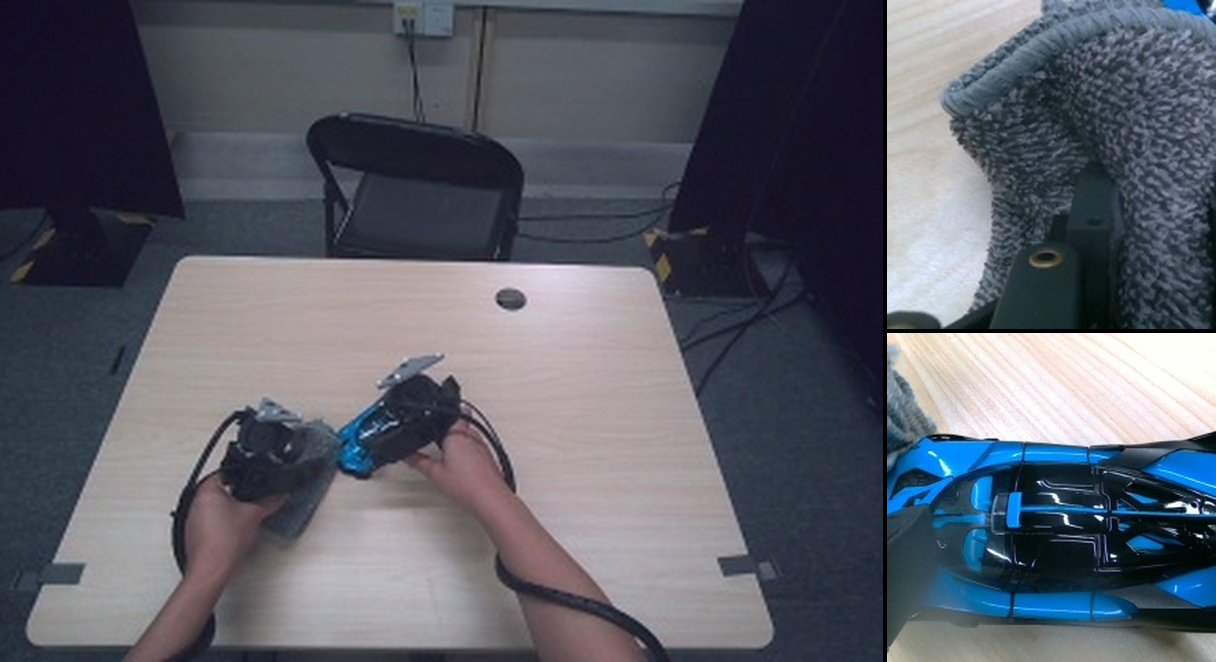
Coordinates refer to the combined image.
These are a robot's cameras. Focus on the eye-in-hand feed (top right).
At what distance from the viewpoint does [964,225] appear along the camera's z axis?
0.126 metres

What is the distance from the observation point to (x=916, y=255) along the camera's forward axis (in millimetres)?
124

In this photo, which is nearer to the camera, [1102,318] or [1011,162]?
[1102,318]

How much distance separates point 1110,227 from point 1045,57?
36mm

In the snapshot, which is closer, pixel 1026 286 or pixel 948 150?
pixel 1026 286

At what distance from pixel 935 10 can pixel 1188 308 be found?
0.431ft

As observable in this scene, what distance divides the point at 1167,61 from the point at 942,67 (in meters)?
0.090

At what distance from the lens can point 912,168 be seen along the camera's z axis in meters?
0.133

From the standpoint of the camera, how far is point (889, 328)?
61 mm

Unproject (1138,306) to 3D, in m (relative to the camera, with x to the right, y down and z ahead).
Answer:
(0.016, 0.026, 0.074)

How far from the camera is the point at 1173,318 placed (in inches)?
2.80

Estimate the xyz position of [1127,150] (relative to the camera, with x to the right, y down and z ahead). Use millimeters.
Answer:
(15, -3, 81)

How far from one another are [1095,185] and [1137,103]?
18 mm

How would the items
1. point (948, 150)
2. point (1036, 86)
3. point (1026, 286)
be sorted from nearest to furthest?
point (1026, 286), point (1036, 86), point (948, 150)

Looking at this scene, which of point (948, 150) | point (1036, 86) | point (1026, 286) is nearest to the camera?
point (1026, 286)

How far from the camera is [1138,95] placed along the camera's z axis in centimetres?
7.9

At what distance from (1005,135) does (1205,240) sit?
4.6 cm

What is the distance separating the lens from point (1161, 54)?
0.077 metres

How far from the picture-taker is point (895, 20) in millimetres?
152

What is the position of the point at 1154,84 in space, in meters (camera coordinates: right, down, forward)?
(0.020, -0.016, 0.078)

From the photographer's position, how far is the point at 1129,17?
0.254ft

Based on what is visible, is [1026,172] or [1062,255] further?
[1026,172]

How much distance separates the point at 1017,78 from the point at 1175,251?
0.150 feet
